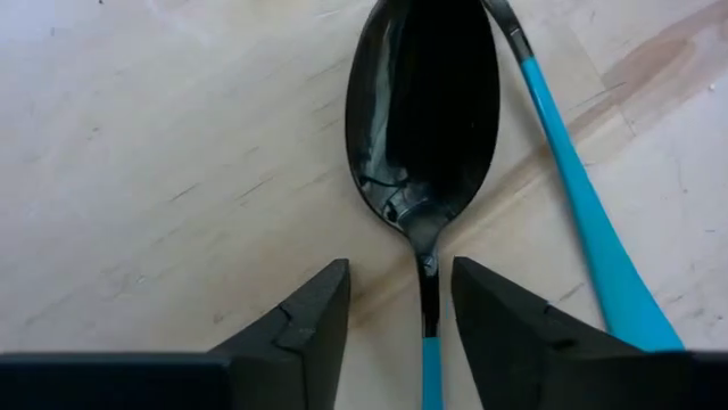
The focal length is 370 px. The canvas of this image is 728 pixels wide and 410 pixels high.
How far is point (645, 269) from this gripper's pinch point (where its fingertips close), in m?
0.07

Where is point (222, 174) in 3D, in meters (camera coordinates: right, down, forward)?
(-0.039, -0.009, 0.099)

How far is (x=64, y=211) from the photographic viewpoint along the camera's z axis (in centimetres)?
9.7

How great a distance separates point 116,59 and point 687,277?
0.571 ft

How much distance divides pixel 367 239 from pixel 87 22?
9.2 cm

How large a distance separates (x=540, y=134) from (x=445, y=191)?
0.03m

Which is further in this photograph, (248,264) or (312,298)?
(248,264)

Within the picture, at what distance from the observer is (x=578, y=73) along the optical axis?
10.3 cm

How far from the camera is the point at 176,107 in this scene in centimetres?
9.7

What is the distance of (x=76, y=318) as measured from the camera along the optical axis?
0.10m

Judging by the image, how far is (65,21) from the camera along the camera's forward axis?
0.305 feet

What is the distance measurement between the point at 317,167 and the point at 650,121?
0.319 feet

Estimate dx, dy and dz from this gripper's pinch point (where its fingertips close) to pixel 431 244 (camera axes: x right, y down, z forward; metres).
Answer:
(0.007, -0.010, -0.011)

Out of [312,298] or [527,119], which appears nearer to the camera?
[312,298]

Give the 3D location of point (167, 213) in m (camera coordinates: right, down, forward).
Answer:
(-0.054, 0.001, 0.099)

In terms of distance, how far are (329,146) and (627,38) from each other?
9.0 centimetres

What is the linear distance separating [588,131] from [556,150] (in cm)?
1.4

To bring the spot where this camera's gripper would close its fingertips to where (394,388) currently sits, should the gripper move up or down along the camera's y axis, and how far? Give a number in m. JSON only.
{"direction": "down", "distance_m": 0.033}

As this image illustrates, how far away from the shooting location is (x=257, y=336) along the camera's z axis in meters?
0.06

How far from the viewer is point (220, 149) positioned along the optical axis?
3.86 inches

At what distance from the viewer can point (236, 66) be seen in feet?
0.32

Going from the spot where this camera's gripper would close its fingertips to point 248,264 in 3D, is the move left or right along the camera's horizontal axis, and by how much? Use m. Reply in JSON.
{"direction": "left", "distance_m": 0.043}

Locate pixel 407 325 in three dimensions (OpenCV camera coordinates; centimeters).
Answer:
(1.2, 3.3, 10.6)

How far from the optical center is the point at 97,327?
0.10 meters
